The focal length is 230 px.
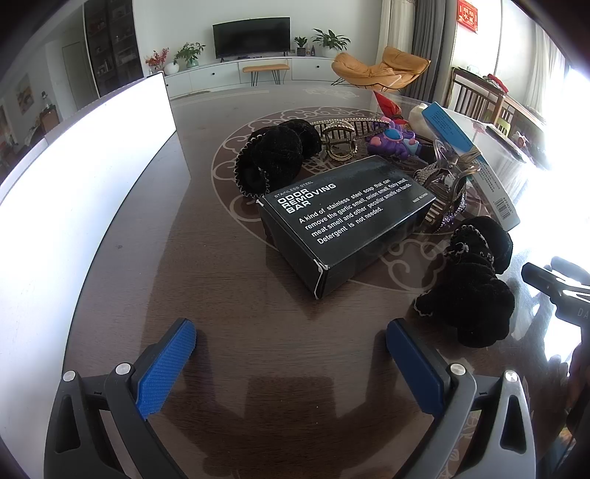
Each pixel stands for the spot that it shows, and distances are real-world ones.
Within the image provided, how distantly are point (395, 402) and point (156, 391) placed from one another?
11.1cm

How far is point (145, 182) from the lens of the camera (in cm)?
20.0

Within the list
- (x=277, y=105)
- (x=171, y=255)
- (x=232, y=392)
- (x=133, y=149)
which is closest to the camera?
(x=232, y=392)

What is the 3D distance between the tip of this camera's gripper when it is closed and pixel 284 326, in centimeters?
1.5

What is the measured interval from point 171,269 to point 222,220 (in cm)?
5.2

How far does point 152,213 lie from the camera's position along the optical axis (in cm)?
17.1

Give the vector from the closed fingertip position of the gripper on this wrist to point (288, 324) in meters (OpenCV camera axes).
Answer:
(0.000, 0.002, -0.013)

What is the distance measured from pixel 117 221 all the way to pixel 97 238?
2.7 centimetres

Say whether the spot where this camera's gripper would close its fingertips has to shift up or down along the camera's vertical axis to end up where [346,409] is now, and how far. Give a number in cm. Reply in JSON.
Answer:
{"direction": "down", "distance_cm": 4.1}

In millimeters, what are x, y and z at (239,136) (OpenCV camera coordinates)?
(-61, -145, 246)

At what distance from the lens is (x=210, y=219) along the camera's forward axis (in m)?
0.163

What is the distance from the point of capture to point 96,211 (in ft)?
0.466

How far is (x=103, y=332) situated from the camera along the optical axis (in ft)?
0.355

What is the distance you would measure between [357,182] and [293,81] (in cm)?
272.3

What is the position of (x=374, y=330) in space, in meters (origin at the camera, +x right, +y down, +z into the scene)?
(0.047, 0.041, 0.113)

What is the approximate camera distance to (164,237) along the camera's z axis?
0.503ft

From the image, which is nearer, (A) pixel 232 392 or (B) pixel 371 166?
(A) pixel 232 392

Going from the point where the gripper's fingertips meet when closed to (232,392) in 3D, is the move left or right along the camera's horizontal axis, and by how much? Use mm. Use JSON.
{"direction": "left", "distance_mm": 28}

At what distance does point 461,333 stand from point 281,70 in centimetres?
279.8

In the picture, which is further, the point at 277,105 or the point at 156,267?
the point at 277,105

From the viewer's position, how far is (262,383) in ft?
0.324

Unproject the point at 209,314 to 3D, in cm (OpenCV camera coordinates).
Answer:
(-4.5, 3.4, 12.0)

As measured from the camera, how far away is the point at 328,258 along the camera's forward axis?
0.103m

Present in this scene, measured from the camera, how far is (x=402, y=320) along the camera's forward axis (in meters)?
0.101

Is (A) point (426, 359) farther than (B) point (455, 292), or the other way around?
(B) point (455, 292)

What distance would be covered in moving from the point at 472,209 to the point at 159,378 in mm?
281

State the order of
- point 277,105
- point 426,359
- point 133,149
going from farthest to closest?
point 277,105 → point 133,149 → point 426,359
